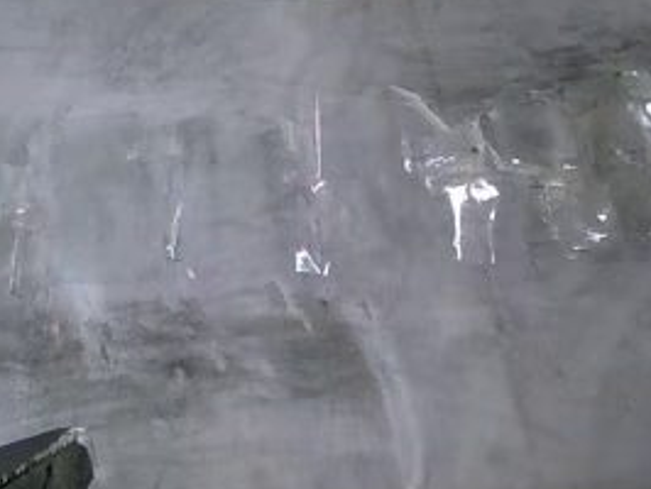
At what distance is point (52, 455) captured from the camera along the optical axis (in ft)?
0.289

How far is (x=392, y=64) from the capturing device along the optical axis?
15.5cm

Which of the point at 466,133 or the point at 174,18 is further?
the point at 174,18

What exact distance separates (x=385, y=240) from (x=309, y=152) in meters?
0.019

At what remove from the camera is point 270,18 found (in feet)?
0.545

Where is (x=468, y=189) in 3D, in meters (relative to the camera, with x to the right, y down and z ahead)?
(0.019, -0.007, 0.128)

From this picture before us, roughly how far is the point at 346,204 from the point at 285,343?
23 millimetres

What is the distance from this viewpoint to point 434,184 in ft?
0.424

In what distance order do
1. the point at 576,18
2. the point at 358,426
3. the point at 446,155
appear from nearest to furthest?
the point at 358,426 < the point at 446,155 < the point at 576,18

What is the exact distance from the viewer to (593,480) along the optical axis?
102mm

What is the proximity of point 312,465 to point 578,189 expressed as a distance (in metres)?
0.053

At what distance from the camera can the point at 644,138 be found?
13.3 cm

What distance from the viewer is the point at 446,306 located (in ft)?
0.385

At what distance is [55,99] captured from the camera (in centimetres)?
15.2

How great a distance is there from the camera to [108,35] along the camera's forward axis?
16.4cm

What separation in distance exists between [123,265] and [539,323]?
0.174ft

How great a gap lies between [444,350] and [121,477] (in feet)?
0.131

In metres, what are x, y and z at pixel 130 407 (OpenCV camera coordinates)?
(-0.023, 0.019, 0.111)

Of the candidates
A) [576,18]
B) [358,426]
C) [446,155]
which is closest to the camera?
[358,426]

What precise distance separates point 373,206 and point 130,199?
3.3cm

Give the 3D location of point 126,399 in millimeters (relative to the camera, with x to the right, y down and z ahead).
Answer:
(-23, 18, 112)
